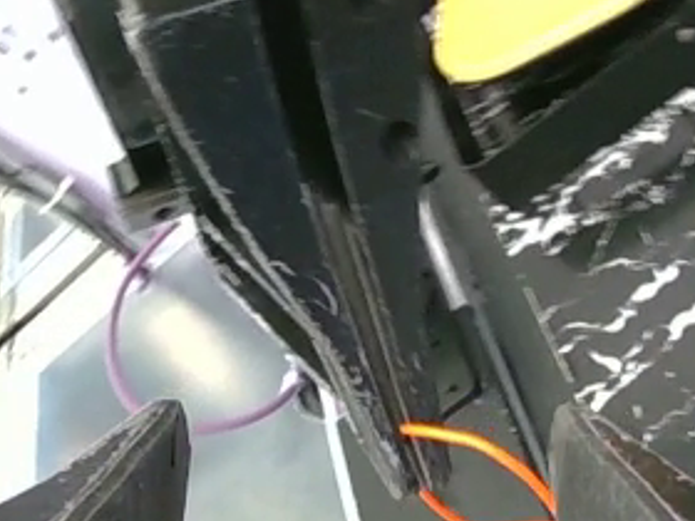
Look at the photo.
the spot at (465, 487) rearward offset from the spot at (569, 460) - 44.1 centimetres
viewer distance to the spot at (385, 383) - 20.7 centimetres
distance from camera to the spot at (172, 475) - 13.2 centimetres
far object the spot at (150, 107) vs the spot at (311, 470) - the spot at (311, 470)
